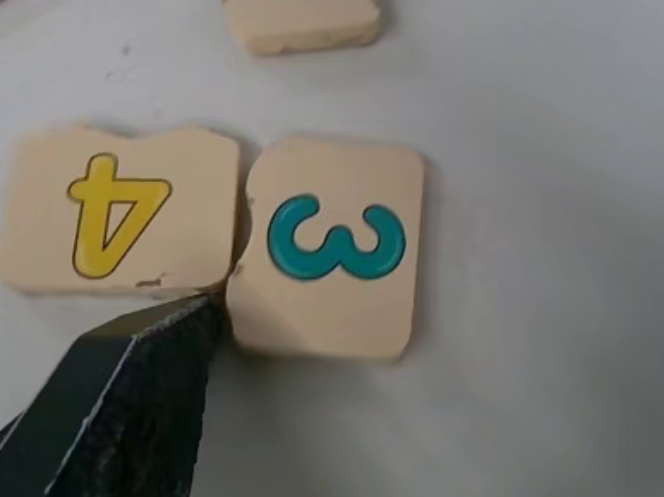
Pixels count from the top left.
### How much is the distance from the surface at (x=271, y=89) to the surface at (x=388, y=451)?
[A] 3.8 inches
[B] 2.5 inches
B

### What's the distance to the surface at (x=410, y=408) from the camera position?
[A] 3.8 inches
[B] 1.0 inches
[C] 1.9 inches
A

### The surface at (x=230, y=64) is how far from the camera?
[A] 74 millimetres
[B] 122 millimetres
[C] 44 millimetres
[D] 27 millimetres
B

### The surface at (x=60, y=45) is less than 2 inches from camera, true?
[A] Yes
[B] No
B

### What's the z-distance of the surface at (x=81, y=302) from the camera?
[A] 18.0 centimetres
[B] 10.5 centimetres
B

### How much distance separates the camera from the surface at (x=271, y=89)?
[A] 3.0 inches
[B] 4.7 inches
B

